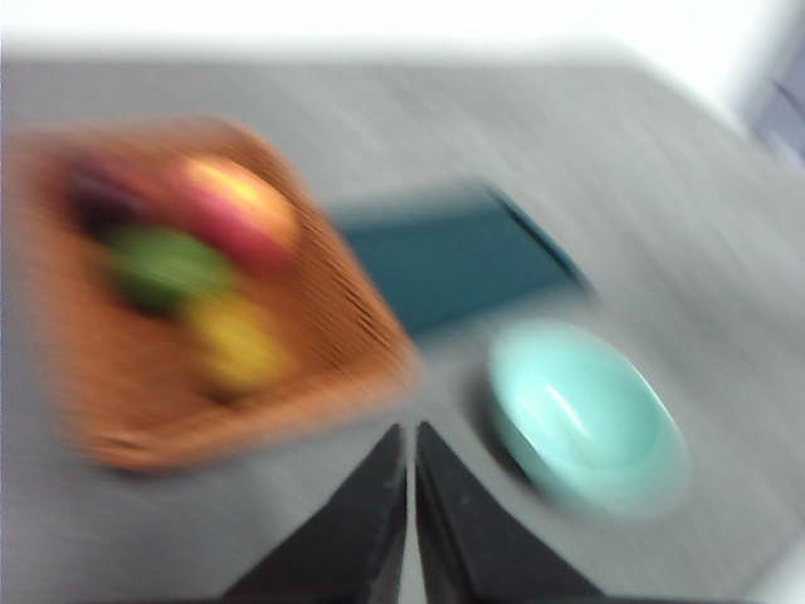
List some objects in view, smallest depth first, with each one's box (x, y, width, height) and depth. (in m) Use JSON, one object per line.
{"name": "yellow fruit", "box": [182, 294, 106, 102], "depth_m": 0.359}
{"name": "brown basket", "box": [6, 118, 408, 353], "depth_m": 0.367}
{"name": "green vegetable", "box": [107, 225, 126, 88], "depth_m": 0.384}
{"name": "mint green bowl", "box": [489, 321, 199, 194], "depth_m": 0.445}
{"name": "dark green tray", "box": [336, 185, 248, 151], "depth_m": 0.548}

